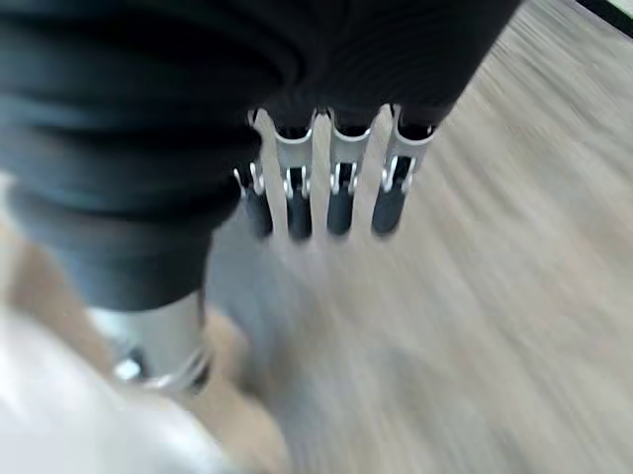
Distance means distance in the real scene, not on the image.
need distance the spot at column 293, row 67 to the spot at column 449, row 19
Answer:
3.7 centimeters
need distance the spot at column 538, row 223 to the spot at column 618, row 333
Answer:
20.5 centimeters
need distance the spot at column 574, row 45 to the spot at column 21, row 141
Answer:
114.0 centimeters
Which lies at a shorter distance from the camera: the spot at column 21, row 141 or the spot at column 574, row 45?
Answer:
the spot at column 21, row 141
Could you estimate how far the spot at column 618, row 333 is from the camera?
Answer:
47.0 centimeters
